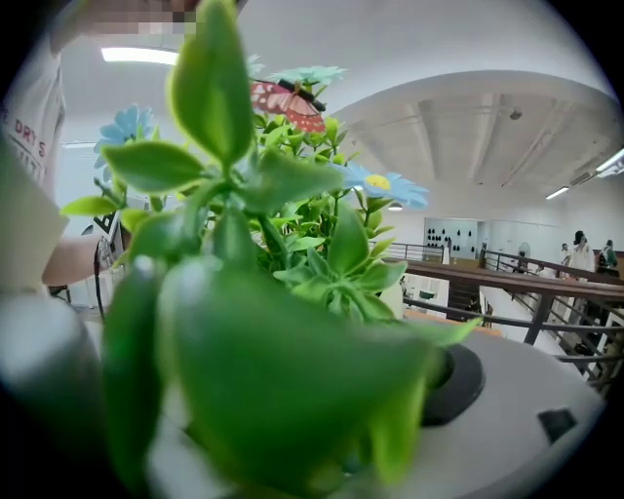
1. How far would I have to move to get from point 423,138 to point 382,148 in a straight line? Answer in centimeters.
Roughly 110.4 cm.
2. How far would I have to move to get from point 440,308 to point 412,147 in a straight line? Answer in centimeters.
Roughly 432.1 cm.
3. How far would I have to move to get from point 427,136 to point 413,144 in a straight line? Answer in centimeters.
Roughly 44.2 cm.
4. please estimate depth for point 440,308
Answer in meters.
Roughly 0.588 m.
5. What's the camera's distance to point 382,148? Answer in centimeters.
Roughly 336.7 cm.
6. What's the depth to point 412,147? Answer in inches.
Roughly 119.5 in.
